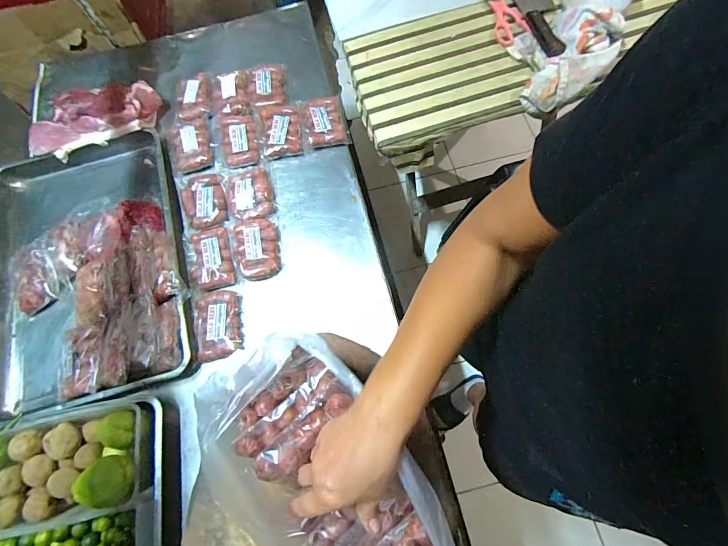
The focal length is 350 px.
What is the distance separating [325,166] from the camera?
81.4 cm

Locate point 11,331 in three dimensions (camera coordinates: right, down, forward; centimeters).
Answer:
(-72.7, 12.1, 72.6)

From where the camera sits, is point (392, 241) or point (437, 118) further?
point (392, 241)

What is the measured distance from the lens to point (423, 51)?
0.807 metres

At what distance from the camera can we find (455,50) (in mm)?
800

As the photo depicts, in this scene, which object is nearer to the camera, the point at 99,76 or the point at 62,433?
the point at 62,433

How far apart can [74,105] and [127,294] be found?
0.506 meters

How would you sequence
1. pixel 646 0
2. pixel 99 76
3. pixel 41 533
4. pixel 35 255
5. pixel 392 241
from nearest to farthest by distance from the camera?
pixel 41 533, pixel 35 255, pixel 646 0, pixel 99 76, pixel 392 241

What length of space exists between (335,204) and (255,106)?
1.045ft

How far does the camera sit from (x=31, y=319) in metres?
0.738

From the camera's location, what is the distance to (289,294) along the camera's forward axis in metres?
0.769

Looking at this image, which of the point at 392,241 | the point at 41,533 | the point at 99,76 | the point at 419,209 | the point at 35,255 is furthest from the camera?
the point at 392,241

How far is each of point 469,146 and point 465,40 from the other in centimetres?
69.1

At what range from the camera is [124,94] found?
0.821m

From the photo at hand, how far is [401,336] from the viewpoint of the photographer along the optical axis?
0.349 meters

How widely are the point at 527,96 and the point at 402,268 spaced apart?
0.749 m

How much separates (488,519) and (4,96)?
2.509m

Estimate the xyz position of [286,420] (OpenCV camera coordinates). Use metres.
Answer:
(-0.089, 0.170, 0.405)

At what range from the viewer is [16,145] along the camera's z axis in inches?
63.60

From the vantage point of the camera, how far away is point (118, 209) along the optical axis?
76.3cm

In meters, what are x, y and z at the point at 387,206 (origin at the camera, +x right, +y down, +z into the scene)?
(0.095, -0.275, 1.447)

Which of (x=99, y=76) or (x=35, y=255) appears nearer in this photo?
(x=35, y=255)

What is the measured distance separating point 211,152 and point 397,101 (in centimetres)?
43.8
